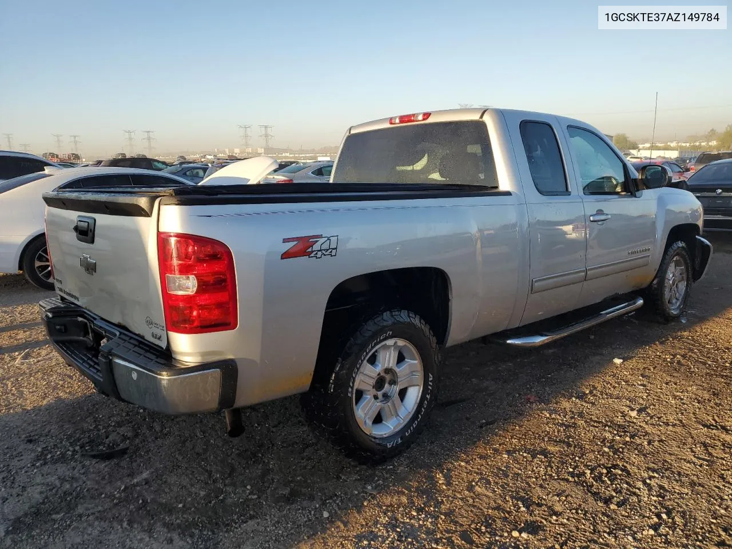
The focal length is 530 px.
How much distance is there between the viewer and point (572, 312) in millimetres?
5121

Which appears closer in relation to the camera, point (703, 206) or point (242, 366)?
point (242, 366)

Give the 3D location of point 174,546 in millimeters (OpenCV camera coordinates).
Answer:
(-837, 1186, 2332)

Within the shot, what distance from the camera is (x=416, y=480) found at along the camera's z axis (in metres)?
2.83

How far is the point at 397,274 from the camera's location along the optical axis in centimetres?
308

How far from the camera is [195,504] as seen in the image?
263cm

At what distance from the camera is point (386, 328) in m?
2.84

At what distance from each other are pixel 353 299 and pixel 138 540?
5.04 feet

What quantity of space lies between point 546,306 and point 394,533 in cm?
214

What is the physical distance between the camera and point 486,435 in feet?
10.8

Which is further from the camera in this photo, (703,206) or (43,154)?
(43,154)

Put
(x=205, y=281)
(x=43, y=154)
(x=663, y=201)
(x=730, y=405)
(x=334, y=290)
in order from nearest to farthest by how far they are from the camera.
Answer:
1. (x=205, y=281)
2. (x=334, y=290)
3. (x=730, y=405)
4. (x=663, y=201)
5. (x=43, y=154)

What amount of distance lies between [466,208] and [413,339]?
84 centimetres

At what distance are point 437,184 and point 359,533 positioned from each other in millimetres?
2494

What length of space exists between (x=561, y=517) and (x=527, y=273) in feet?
5.13

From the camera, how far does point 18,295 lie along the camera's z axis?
266 inches

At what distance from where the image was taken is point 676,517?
2.52m

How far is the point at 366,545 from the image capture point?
7.70 ft

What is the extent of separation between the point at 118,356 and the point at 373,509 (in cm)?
140

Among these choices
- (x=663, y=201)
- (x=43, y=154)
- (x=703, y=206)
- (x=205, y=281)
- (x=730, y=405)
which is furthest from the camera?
(x=43, y=154)

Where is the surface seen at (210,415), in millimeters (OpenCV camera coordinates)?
(-1029, 934, 3543)

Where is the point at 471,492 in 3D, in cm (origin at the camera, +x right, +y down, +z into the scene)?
(54, 110, 271)

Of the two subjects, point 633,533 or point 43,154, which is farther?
point 43,154
